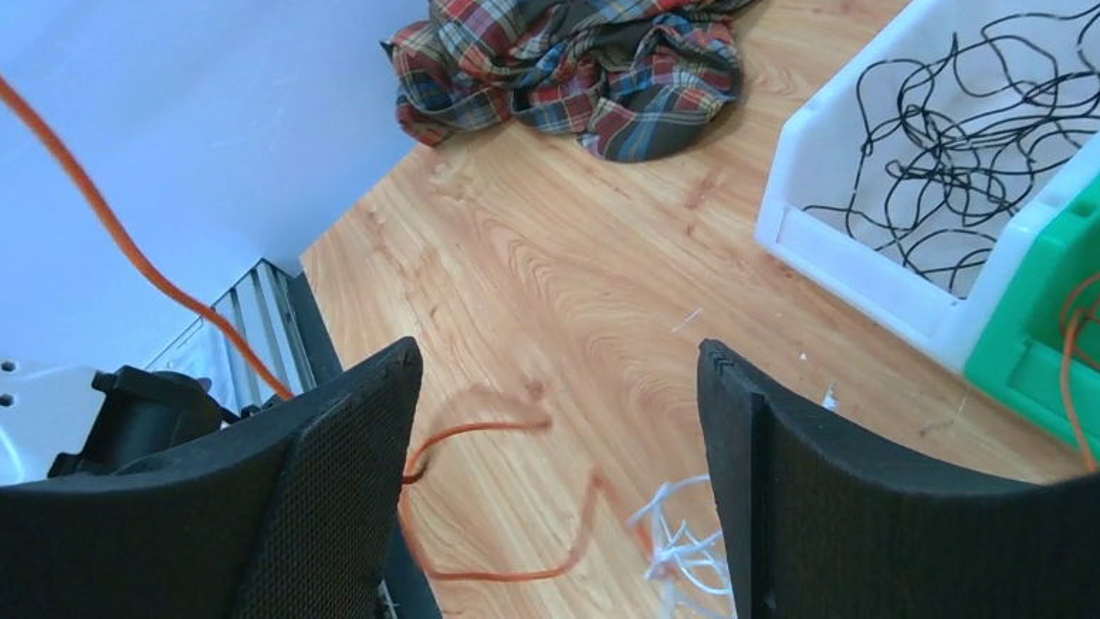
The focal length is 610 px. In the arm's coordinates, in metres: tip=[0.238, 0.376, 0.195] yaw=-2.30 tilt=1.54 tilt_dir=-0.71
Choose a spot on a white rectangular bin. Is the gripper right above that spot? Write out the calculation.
White rectangular bin: at (1005, 100)
Spot straight below the gripper: (753, 540)
Offset right in the image: about 0.165 m
Offset up in the image: about 0.172 m
Image right, in the arm's axes = (cos(yaw), sin(yaw)) = (cos(-2.30), sin(-2.30)) = (-0.666, -0.746)
Image up, in the arm's axes = (-sin(yaw), cos(yaw)) = (0.746, -0.666)
Move = offset right * image right + offset up * image up = 0.165 * (-0.666, -0.746) + 0.172 * (0.746, -0.666) = (0.018, -0.238) m
Target = tip + move = (0.238, 0.376) + (0.018, -0.238) = (0.256, 0.138) m
Length of the move = sqrt(0.018^2 + (-0.238)^2) = 0.239 m
Lined up (within 0.02 m)? 0.239 >= 0.02, so no
